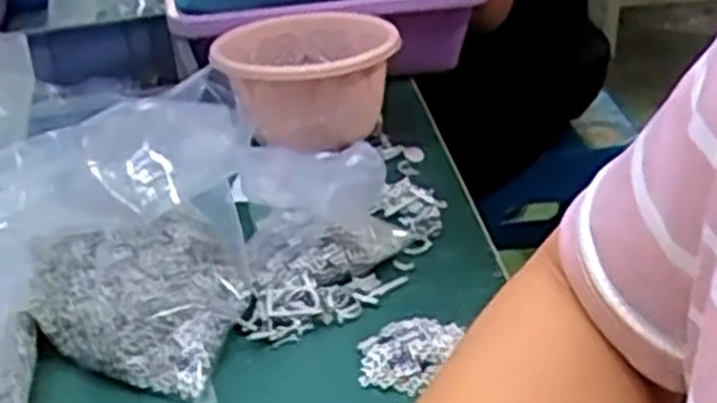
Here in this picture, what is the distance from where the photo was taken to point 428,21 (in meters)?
0.783

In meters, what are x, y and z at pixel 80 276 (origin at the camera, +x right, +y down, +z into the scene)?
(-0.164, 0.044, 0.530)

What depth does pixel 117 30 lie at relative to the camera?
83.8cm

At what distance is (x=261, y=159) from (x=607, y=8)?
1.985 meters

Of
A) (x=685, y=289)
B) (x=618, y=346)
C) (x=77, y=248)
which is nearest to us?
(x=685, y=289)

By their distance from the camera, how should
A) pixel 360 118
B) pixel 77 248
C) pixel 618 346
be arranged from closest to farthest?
pixel 618 346
pixel 77 248
pixel 360 118

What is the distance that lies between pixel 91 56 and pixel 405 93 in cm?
29.5

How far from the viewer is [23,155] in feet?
1.755

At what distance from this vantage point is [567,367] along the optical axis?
29.9 centimetres

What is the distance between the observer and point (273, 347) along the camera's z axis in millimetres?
509

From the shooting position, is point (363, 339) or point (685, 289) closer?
point (685, 289)

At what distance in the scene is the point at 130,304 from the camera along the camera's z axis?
0.503 meters

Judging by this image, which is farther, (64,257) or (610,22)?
(610,22)

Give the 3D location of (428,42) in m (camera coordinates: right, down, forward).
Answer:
(0.062, -0.140, 0.798)

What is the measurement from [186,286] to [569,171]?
819mm

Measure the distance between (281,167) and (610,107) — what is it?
31.62 inches

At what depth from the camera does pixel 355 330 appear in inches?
20.19

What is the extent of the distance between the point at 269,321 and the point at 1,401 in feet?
0.484

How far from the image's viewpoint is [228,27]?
29.67 inches

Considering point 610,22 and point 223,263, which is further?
point 610,22

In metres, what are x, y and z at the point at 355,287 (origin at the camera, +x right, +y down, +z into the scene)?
(-0.002, 0.052, 0.543)

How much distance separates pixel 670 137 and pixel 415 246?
31.6 cm

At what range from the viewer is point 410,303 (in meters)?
0.534
